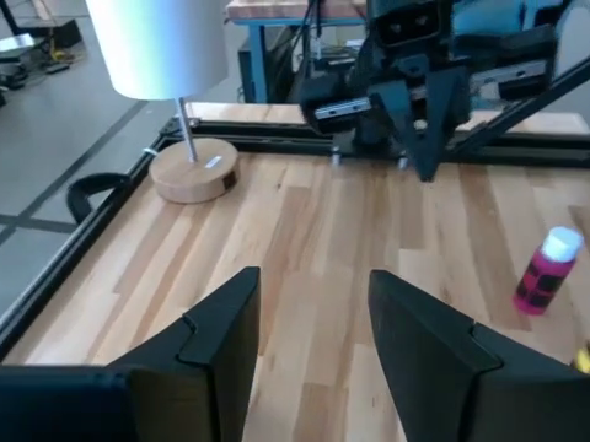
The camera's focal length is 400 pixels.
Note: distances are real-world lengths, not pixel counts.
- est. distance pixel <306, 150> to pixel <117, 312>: 15.4 in
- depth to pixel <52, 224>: 77.2 in
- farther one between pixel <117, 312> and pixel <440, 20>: pixel <117, 312>
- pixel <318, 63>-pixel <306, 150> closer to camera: pixel <306, 150>
